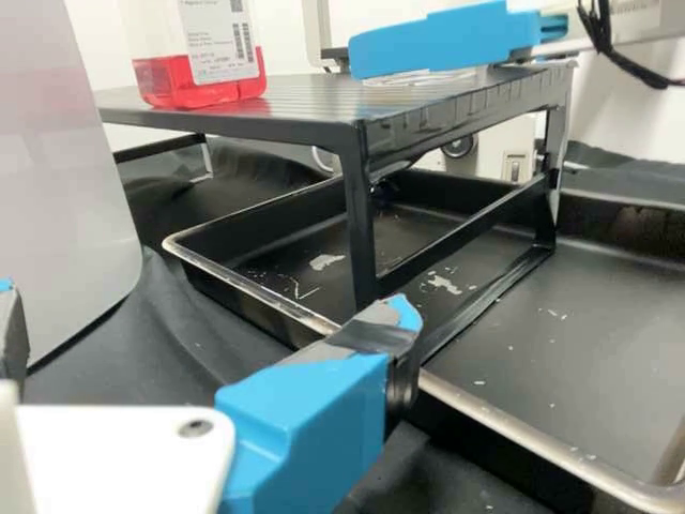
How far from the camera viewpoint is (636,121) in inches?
24.45

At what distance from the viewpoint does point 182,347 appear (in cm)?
29.2

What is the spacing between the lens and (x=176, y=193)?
65.8 centimetres

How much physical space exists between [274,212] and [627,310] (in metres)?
0.302

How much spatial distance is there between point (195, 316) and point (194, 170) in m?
0.508

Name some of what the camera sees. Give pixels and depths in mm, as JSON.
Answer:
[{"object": "tray", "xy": [558, 353], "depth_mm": 290}]

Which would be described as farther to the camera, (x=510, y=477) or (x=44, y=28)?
(x=44, y=28)

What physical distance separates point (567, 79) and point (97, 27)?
2.749ft

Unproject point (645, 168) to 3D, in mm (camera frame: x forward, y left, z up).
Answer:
(592, -373, 110)

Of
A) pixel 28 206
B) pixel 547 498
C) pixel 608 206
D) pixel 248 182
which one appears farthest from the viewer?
pixel 248 182

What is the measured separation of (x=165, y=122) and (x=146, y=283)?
127 mm

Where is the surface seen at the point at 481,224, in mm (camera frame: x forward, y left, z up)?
(311, -92, 22)

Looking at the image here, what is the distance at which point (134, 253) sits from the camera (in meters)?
0.390

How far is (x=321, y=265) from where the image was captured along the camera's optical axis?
427 mm

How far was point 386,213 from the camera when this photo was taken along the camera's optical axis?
528 millimetres

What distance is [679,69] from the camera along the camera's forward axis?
56.9 cm

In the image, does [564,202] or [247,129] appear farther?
[564,202]

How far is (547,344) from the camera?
11.77 inches
